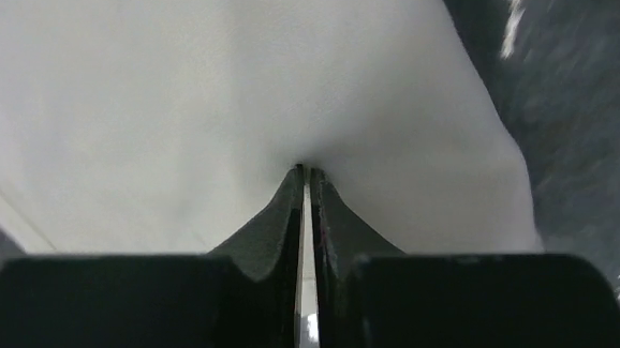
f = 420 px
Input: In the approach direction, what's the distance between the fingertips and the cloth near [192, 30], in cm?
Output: 3.2 centimeters
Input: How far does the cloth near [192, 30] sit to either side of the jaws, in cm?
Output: 3.8 centimeters to the left
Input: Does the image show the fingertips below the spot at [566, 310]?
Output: no
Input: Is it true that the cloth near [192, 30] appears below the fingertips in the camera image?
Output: no
